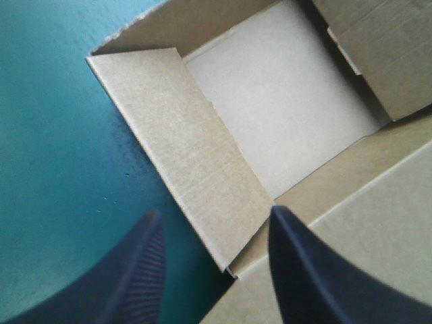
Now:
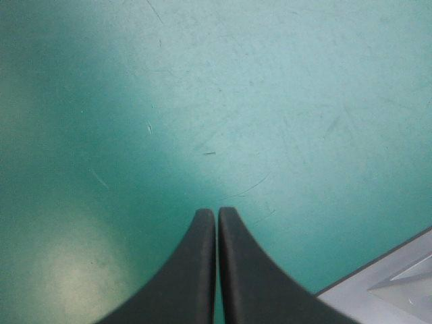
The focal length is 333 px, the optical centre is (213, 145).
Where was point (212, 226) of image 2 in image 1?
on the gripper
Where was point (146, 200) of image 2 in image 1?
out of view
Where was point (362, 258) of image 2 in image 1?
out of view
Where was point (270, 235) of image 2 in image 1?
out of view
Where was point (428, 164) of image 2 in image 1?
out of view
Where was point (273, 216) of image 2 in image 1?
out of view
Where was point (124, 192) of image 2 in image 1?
out of view
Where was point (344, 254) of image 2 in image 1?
out of view
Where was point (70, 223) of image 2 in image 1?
out of view
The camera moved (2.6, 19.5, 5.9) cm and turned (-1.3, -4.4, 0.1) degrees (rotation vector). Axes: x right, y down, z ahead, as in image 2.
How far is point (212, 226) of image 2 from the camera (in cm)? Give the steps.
Match in image 1: it moves with the camera, so can't triangulate
Estimated depth ≈ 10.1 cm
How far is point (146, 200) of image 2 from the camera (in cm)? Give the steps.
Match in image 1: out of view, so can't triangulate
Estimated depth ≈ 25.4 cm
